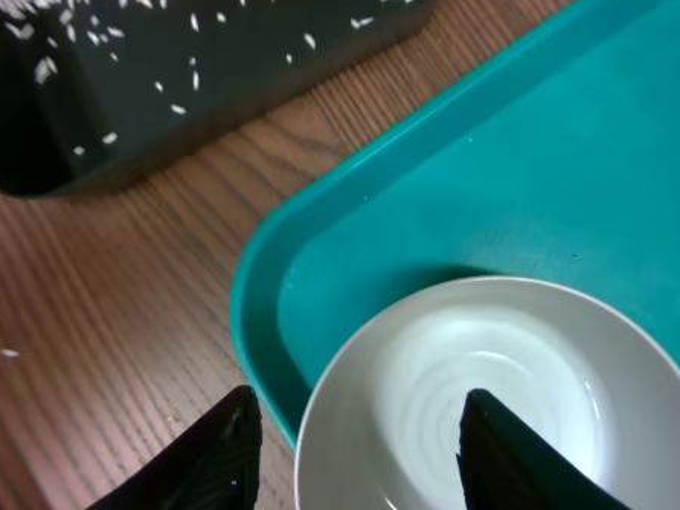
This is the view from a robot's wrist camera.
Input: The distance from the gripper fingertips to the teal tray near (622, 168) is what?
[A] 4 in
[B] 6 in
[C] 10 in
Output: B
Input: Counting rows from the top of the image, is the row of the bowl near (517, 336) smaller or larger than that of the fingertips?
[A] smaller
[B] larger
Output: A
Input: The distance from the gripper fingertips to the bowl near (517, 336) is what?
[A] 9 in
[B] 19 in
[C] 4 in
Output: C
